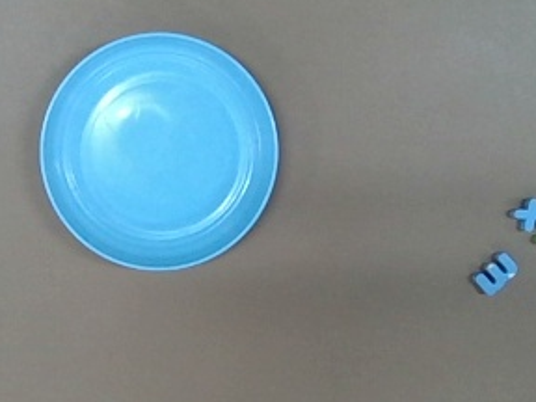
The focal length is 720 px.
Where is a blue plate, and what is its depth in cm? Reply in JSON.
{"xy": [160, 149], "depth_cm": 62.4}
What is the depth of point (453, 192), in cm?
64.4
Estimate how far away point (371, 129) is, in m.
0.633
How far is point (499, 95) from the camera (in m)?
0.634
